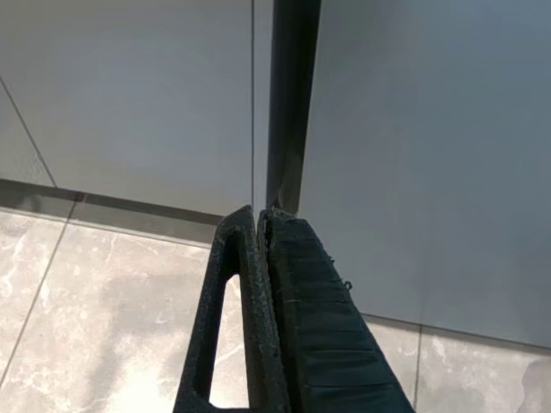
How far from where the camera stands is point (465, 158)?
0.552m

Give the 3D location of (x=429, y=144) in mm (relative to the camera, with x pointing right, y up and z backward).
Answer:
(136, 56, -545)

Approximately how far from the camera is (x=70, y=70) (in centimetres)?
65.2

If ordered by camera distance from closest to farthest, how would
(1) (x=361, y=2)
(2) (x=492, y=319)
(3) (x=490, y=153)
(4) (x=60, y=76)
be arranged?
(1) (x=361, y=2)
(3) (x=490, y=153)
(4) (x=60, y=76)
(2) (x=492, y=319)

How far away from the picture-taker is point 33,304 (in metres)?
0.863

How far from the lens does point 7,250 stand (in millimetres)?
905

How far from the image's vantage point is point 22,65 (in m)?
0.656

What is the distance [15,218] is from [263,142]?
491 mm

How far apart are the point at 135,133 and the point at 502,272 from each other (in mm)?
476

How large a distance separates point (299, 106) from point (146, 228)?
0.472 metres

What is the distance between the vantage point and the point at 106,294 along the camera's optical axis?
878mm

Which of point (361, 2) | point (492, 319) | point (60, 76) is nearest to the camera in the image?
point (361, 2)

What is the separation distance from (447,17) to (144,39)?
30.7 cm

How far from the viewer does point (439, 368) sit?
0.859m

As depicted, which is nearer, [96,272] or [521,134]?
[521,134]

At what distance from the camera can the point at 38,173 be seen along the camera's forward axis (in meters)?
0.844

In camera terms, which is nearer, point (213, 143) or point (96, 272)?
point (213, 143)

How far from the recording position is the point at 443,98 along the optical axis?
1.632ft

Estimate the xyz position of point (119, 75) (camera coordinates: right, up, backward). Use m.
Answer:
(-0.178, 0.148, -0.648)

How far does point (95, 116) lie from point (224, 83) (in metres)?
0.187

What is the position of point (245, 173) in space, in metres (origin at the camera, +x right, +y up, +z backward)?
(-0.042, 0.043, -0.764)

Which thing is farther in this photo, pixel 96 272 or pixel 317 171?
pixel 96 272

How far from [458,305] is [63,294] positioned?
58.5 centimetres
